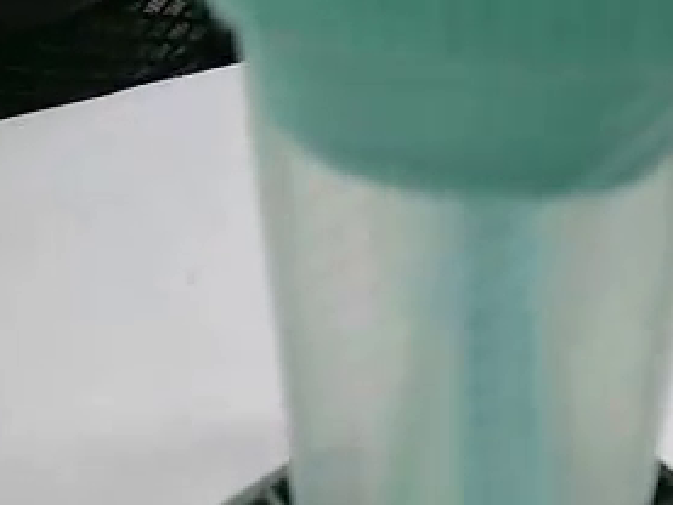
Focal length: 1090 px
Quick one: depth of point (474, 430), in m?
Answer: 0.10 metres
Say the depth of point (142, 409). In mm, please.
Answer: 315 millimetres
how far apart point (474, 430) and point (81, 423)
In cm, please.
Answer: 23 centimetres
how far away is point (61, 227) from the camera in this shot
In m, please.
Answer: 0.39 metres
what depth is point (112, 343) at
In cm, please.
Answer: 34 centimetres
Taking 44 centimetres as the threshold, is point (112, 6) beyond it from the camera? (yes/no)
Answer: Yes
